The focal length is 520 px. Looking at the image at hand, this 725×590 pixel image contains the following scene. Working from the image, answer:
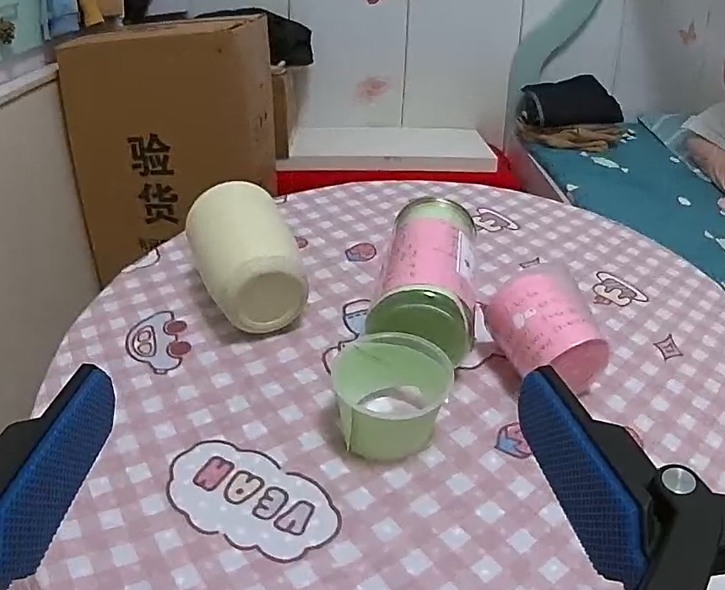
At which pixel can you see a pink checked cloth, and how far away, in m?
(316,569), 0.224 m

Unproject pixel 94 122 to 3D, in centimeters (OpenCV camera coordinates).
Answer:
(-60.0, -37.5, 100.4)

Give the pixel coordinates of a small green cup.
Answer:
[390,408]

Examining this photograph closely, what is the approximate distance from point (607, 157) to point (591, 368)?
1.381 metres

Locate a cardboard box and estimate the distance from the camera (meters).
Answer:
(173, 155), 1.057 meters

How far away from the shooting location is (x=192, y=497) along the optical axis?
0.826 ft

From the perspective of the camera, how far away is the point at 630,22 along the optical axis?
150.2 cm

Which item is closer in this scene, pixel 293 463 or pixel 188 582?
pixel 188 582

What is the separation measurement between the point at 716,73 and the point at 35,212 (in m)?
2.326

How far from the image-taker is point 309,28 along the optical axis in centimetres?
153.7

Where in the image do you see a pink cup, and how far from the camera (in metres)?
(546, 328), 0.295 metres

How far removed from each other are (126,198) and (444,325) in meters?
1.040

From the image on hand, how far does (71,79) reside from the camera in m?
0.941

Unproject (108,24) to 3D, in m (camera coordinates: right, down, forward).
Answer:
(-0.691, -0.725, 1.155)

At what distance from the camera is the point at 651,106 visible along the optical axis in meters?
1.680

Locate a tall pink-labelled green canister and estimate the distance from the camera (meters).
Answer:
(426, 277), 0.310 meters

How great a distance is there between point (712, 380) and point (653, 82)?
1.775 metres

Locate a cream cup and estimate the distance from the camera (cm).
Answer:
(246,267), 32.7 cm

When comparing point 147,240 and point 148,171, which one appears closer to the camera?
point 148,171

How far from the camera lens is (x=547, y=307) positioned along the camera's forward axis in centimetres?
30.4

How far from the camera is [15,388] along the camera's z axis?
0.900 metres

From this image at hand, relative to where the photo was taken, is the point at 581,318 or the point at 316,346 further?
the point at 316,346

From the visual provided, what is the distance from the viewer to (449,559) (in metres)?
0.229
